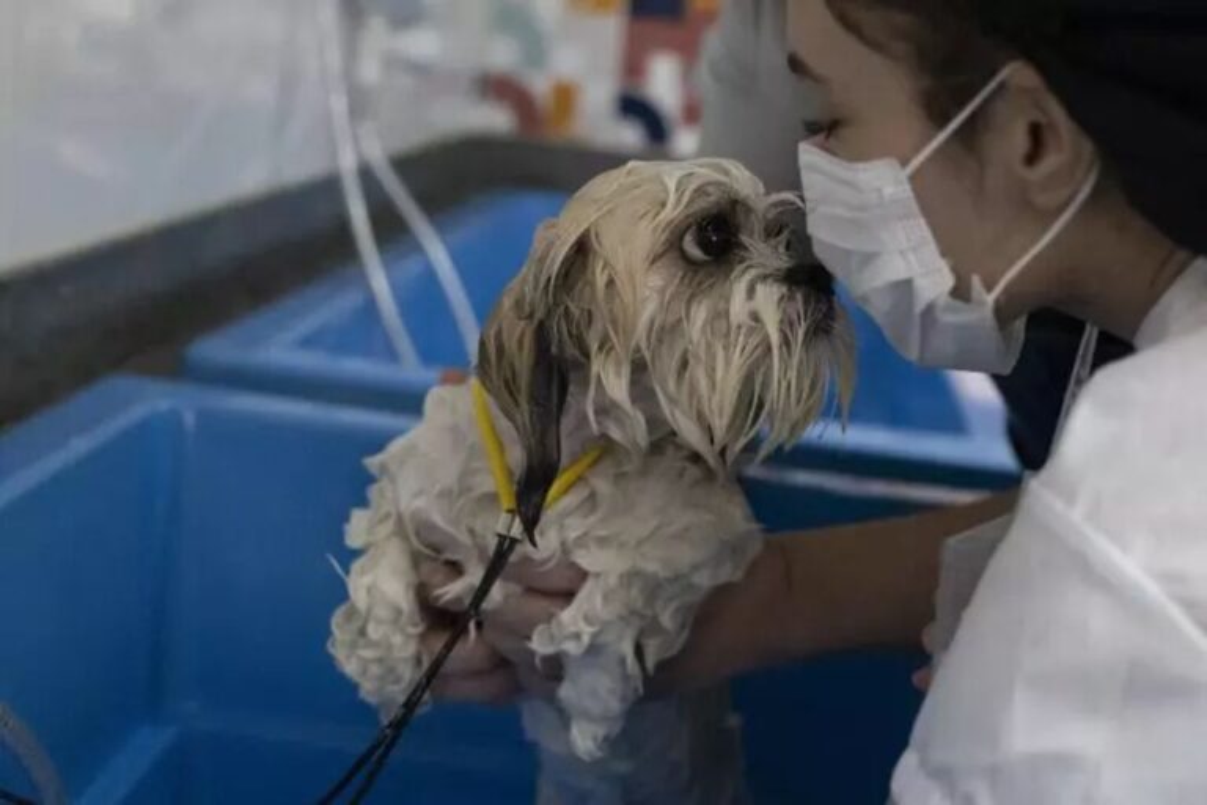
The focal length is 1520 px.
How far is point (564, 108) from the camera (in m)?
2.748
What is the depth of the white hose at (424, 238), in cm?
191.5
